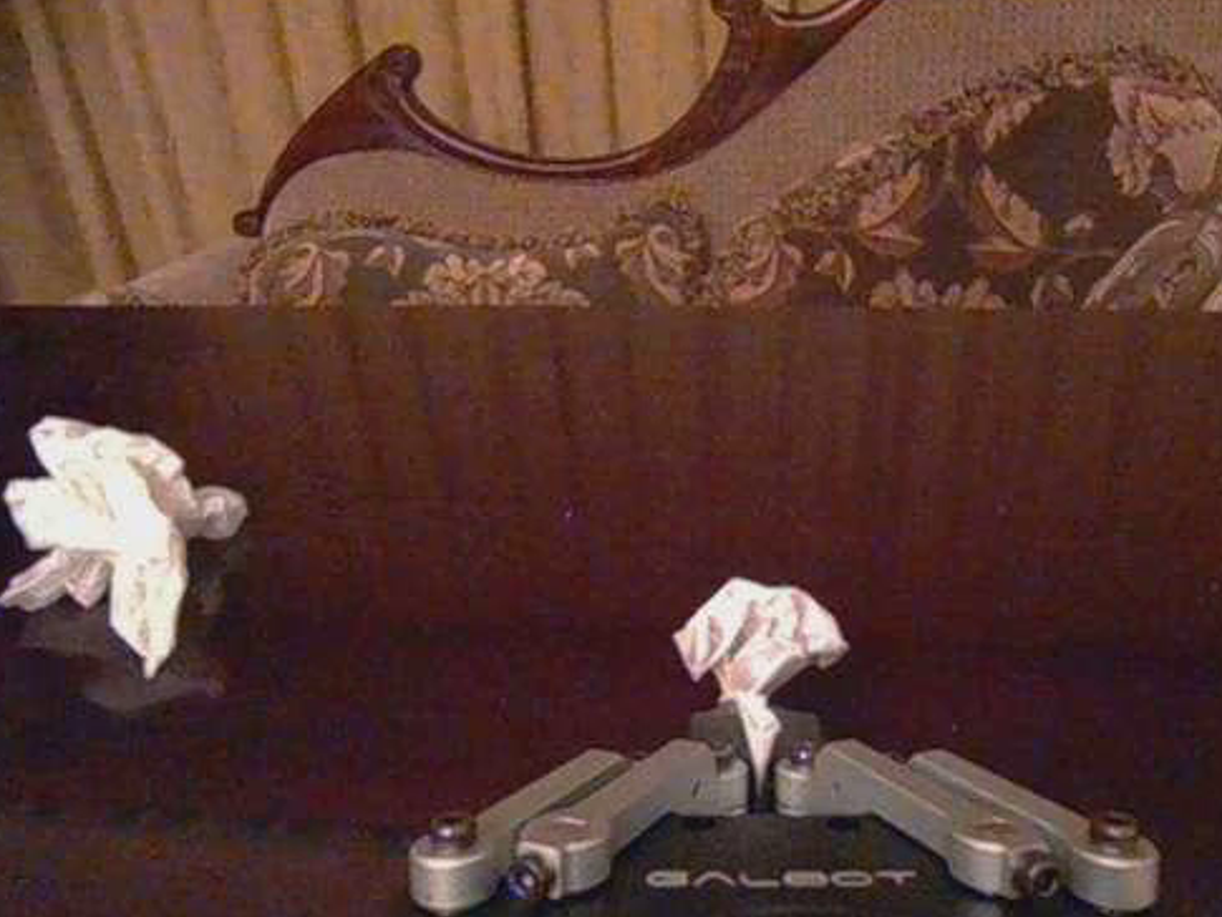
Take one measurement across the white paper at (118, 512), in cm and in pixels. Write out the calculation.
Physical size ~ 5.3 cm
Edges: (76, 599), (155, 438)
Size in pixels = sqrt((155 - 76)**2 + (599 - 438)**2) = 179 px
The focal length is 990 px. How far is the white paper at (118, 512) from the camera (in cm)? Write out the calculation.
Depth = focal length * physical size / size in pixels = 990 * 5.3 / 179 = 29.3 cm
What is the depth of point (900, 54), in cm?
146.9
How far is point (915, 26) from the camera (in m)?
1.463
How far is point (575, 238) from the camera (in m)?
1.507
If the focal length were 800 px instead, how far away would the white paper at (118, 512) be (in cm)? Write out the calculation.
Depth = focal length * physical size / size in pixels = 800 * 5.3 / 179 = 23.7 cm
